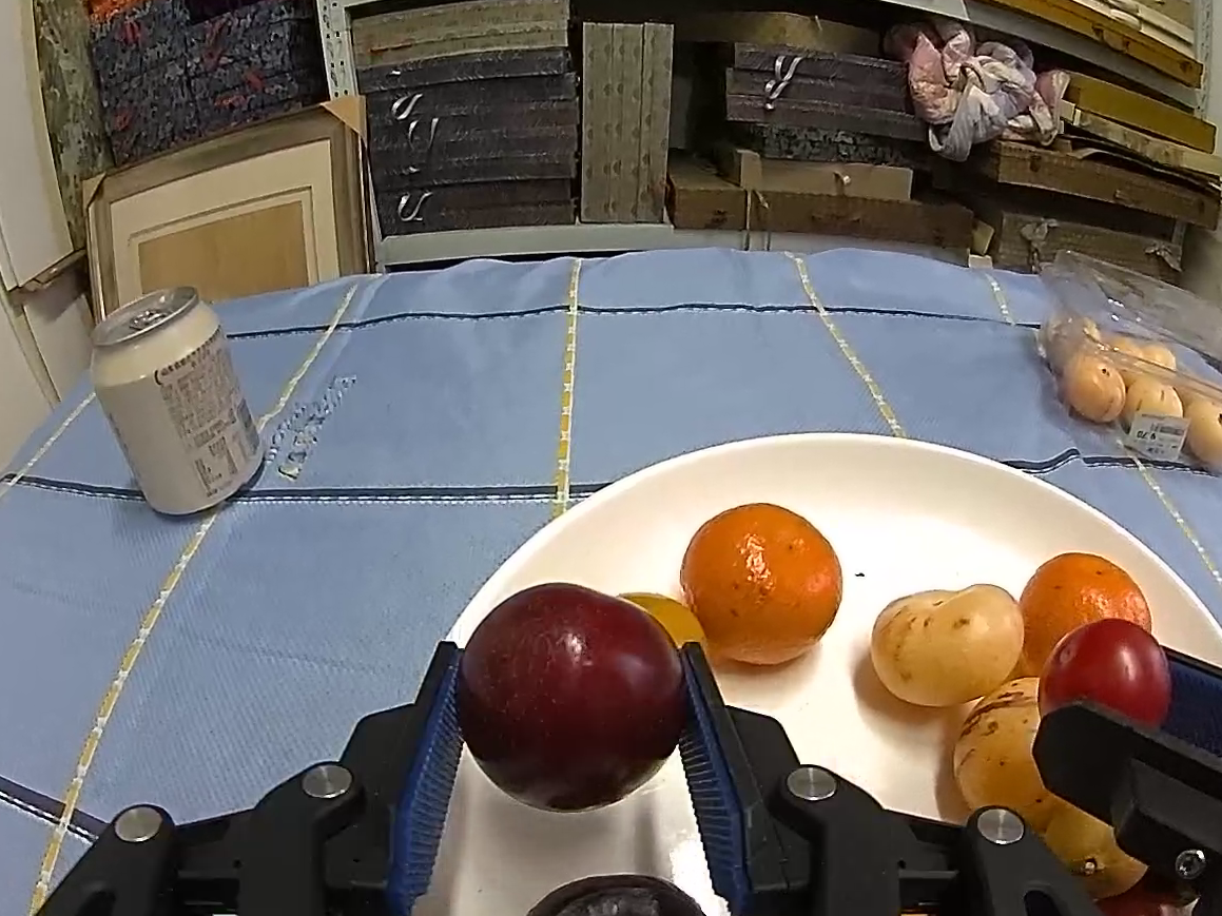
Prompt: For a 5.4 cm opening, is the dark red plum narrow enough?
a) No
b) Yes
Response: b

Prompt: Say the depth of the dark red plum.
a) 2.9 cm
b) 5.2 cm
c) 9.3 cm
Response: c

Prompt: How far off is the blue checked tablecloth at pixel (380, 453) from whoever took this picture?
a) 19.3 cm
b) 28.6 cm
c) 8.8 cm
d) 13.0 cm
Response: b

